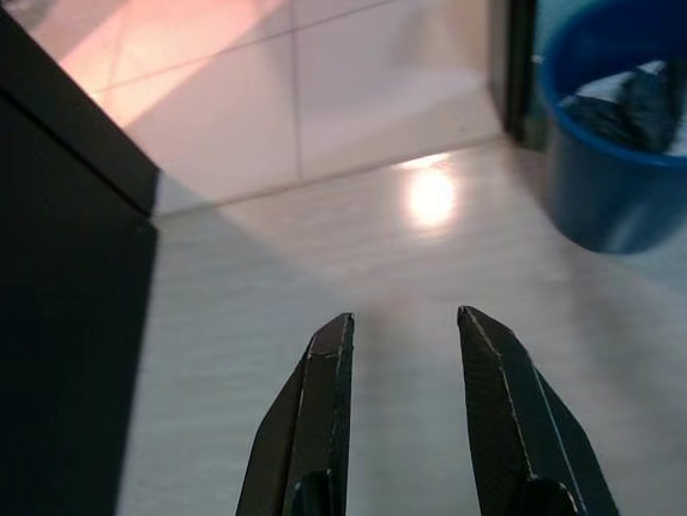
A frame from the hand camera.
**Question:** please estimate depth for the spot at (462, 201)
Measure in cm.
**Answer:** Estimated at 90.0 centimeters.

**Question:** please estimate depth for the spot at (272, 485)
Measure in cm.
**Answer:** Estimated at 6.6 centimeters.

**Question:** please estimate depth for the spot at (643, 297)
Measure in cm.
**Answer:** Estimated at 77.4 centimeters.

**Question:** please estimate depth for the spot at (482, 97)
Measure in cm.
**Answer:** Estimated at 101.4 centimeters.

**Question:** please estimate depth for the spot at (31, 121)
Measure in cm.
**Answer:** Estimated at 79.6 centimeters.

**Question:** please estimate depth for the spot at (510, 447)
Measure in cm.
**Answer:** Estimated at 7.2 centimeters.

